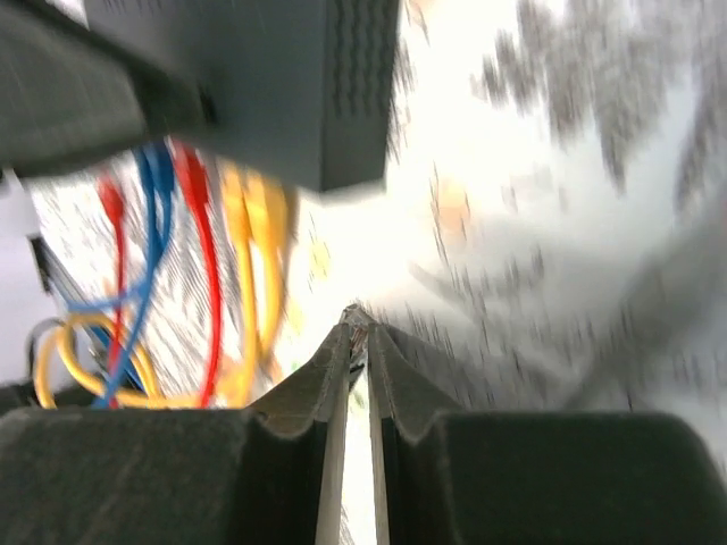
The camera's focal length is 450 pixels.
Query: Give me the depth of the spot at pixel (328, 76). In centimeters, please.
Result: That's 10.2cm.
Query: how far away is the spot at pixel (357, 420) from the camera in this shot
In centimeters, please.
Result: Estimated at 17.7cm.
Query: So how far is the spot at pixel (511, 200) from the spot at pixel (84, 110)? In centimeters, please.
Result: The distance is about 10.4cm.
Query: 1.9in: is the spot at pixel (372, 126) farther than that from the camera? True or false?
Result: true
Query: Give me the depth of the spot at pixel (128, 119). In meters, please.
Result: Roughly 0.106m from the viewpoint.
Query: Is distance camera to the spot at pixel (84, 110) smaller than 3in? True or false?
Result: false
